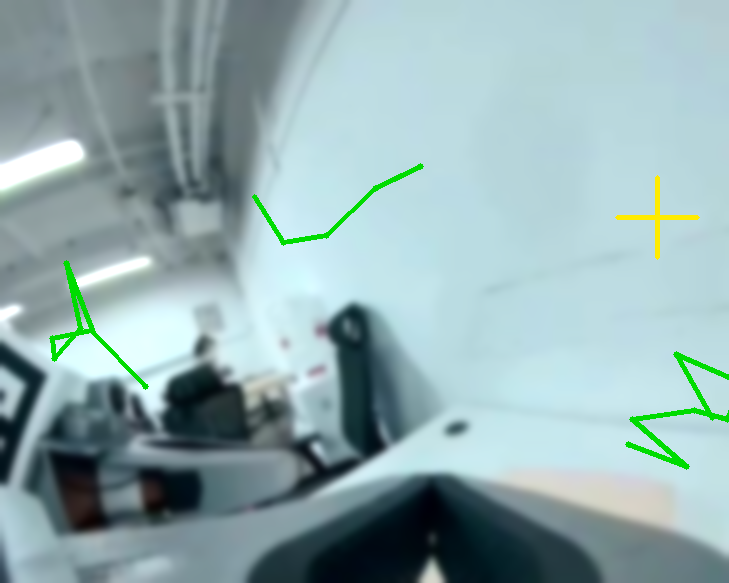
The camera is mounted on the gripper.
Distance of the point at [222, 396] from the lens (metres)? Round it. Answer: About 1.6 m.
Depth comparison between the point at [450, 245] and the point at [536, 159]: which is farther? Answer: The point at [450, 245].
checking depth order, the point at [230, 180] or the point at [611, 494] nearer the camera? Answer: The point at [611, 494].
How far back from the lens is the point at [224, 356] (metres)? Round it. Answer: About 4.7 m.
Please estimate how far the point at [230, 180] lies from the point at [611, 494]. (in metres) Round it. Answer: About 4.1 m.
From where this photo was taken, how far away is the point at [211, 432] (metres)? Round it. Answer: About 1.5 m.
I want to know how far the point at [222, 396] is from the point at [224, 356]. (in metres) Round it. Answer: About 3.5 m.
